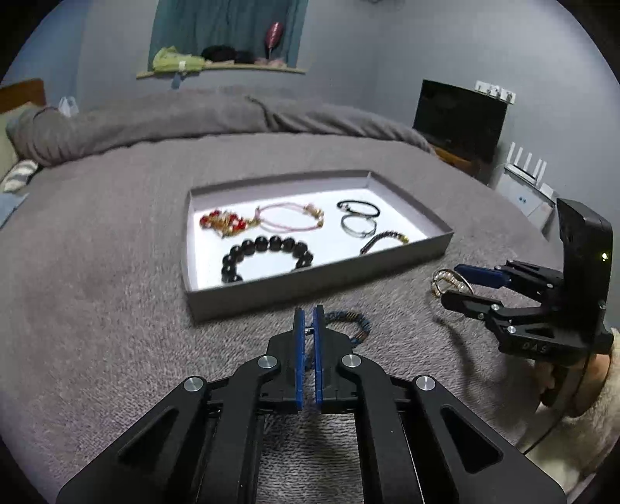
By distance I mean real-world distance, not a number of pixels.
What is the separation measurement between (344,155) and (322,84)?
2102 millimetres

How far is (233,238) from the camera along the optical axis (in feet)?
0.85

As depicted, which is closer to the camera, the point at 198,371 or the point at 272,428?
the point at 272,428

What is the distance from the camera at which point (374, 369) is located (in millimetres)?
73

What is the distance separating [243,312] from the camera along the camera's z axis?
0.18m

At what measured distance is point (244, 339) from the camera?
6.40 inches

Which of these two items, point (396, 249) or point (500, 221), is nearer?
point (396, 249)

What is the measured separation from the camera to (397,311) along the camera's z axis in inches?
7.66

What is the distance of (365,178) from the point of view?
38.5 cm

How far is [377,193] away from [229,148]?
38.8cm

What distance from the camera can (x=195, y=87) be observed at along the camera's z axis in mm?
1556

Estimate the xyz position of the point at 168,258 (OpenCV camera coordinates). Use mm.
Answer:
(-149, 2, 219)

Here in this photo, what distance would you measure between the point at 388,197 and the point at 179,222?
1.008 ft

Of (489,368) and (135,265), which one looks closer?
(489,368)

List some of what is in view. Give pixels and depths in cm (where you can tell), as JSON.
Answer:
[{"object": "dark screen", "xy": [457, 116], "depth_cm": 117.2}, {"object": "blue bead bracelet", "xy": [349, 318]}, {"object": "grey tray", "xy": [310, 277], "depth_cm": 18.7}]

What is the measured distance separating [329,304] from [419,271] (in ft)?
0.37

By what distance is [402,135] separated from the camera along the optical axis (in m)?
0.87

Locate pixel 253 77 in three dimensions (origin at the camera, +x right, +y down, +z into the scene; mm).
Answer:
(-533, -1671, 1733)
